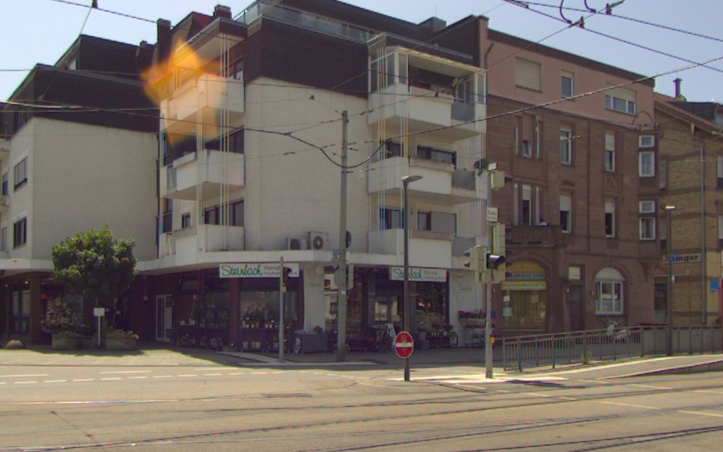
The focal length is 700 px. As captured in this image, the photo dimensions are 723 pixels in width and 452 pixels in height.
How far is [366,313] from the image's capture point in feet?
95.3

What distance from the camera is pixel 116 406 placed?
10225 millimetres

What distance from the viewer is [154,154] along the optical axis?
34215 mm

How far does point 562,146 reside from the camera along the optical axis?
39.2m

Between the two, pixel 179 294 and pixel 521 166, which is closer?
pixel 179 294

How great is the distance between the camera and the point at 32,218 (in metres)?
30.0

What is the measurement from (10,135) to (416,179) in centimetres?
2032

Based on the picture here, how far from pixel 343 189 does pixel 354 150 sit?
1728mm

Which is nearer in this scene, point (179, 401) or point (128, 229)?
point (179, 401)

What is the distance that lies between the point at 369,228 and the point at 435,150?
6209 mm

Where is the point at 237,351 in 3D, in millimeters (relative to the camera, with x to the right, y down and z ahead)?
(-4439, 4299, 24431)

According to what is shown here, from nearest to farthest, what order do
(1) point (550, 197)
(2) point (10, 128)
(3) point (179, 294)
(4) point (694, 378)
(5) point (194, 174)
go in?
(4) point (694, 378) → (5) point (194, 174) → (3) point (179, 294) → (2) point (10, 128) → (1) point (550, 197)

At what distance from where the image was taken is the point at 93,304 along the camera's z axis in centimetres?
2648

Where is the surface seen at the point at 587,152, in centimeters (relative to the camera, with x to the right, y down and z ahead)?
(1172, -359, 3969)

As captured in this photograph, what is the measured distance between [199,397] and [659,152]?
44.0m

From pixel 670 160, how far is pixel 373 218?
2703 centimetres

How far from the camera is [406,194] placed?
31.2m

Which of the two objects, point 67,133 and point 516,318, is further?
point 516,318

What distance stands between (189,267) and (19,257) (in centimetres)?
724

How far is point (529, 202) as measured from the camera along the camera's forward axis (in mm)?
36634

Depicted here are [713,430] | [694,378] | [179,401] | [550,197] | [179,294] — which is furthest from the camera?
[550,197]

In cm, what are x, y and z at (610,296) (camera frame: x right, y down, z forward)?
(1352, 388, 4096)

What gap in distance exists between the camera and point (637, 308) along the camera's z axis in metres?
41.9
